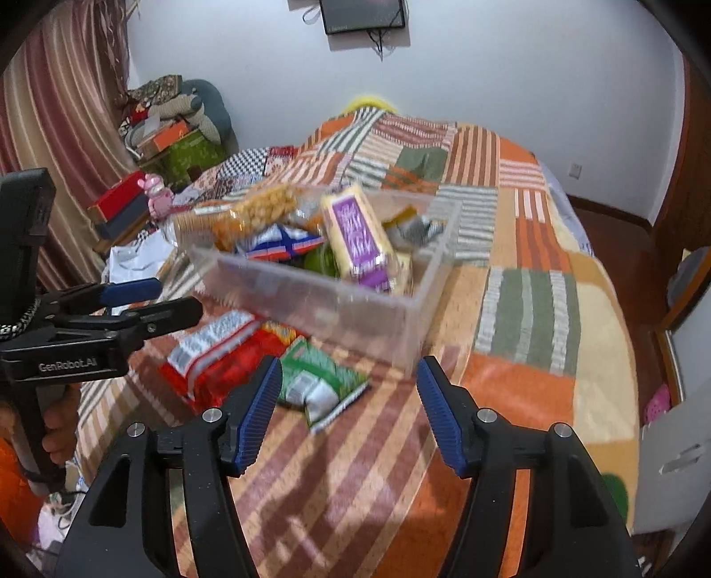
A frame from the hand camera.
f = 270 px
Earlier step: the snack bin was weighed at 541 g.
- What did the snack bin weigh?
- 541 g
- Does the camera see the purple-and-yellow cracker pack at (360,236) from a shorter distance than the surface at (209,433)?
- no
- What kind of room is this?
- A bedroom
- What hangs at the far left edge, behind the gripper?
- It is a striped curtain.
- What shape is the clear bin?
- It is rectangular with an open top.
